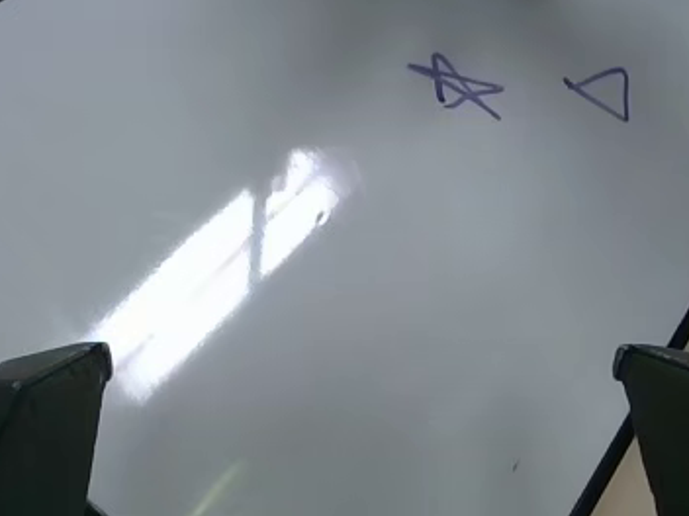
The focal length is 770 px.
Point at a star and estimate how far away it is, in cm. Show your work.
Location: (460, 85)
Opposite edges: (413, 64), (490, 106)
Apparent size = √((490 - 413)² + (106 - 64)²) = 88 px
Real size ≈ 2.6 cm
Depth = focal length × real size / apparent size = 770 × 2.6 / 88 = 22.8 cm
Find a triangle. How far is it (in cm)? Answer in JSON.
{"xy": [597, 92], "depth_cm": 24.2}
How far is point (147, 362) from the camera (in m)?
0.170
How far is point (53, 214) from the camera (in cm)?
17.4
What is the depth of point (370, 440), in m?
0.180
